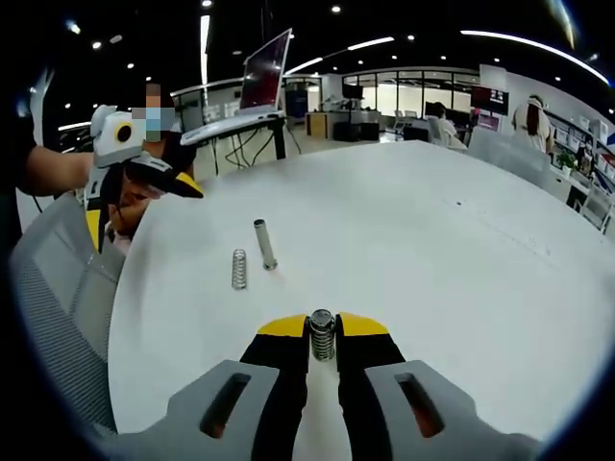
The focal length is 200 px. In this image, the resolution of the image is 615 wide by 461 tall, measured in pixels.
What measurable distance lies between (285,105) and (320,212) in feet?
18.78

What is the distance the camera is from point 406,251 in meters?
0.23

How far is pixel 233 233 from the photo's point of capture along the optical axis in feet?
0.92

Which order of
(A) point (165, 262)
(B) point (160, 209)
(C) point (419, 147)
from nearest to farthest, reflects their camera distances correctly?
1. (A) point (165, 262)
2. (B) point (160, 209)
3. (C) point (419, 147)

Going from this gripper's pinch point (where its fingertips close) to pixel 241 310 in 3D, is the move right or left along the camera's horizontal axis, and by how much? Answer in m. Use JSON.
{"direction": "left", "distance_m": 0.072}

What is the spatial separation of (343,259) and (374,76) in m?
6.46

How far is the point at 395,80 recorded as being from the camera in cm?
435.6

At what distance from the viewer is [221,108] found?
436.6cm

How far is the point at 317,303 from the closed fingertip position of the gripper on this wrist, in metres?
0.05

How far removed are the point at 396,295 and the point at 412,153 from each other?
0.66 meters

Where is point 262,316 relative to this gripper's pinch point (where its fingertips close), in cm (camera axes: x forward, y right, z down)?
(4.0, -5.1, 1.8)

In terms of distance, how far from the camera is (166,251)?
0.816 feet

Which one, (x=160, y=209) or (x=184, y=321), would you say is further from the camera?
(x=160, y=209)

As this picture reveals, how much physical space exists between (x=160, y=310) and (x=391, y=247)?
0.28 metres

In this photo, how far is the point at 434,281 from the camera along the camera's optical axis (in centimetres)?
18.1

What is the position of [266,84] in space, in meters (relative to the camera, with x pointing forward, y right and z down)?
(0.446, -0.132, -0.386)

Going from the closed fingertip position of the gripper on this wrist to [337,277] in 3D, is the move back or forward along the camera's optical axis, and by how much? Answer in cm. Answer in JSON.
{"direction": "forward", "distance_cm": 7.6}

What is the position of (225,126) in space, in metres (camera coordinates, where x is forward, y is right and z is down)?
(0.407, -0.213, -0.238)

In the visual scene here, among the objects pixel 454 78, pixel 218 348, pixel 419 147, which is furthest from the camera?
pixel 454 78

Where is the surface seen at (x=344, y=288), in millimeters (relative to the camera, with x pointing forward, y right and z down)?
(188, 28, 59)

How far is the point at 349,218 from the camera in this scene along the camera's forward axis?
0.968ft

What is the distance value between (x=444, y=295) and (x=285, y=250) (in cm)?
18.5

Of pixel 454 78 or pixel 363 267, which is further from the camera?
pixel 454 78

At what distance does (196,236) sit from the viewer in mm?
277

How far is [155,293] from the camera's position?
0.18 m

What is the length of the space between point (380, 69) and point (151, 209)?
21.026 feet

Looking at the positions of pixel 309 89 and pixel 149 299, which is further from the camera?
pixel 309 89
